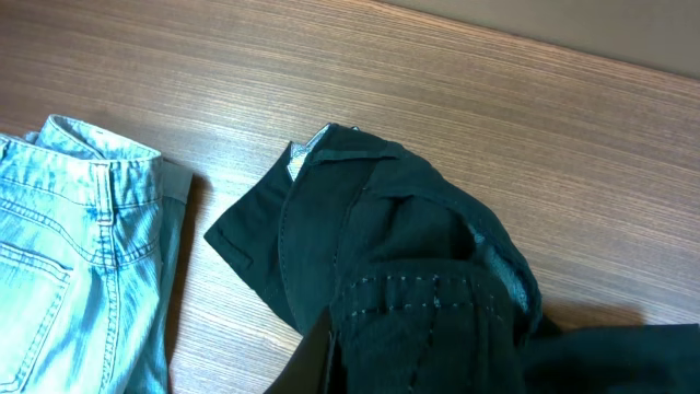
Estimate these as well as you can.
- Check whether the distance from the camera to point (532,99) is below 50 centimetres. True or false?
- true
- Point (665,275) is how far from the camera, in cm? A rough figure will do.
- 33 centimetres
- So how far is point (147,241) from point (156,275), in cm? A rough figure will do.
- 3 centimetres
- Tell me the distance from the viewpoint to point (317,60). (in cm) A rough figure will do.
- 39 centimetres
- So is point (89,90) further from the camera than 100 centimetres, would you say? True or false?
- false
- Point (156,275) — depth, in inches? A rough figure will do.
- 13 inches
